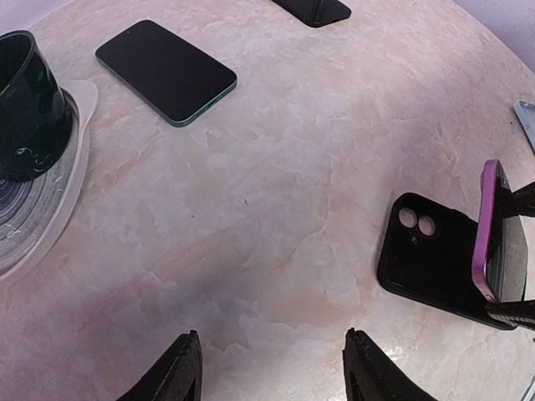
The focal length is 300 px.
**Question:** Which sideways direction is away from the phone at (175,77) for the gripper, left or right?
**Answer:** right

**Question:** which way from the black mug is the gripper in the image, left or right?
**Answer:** right

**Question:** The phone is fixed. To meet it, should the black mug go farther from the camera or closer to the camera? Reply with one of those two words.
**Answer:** farther

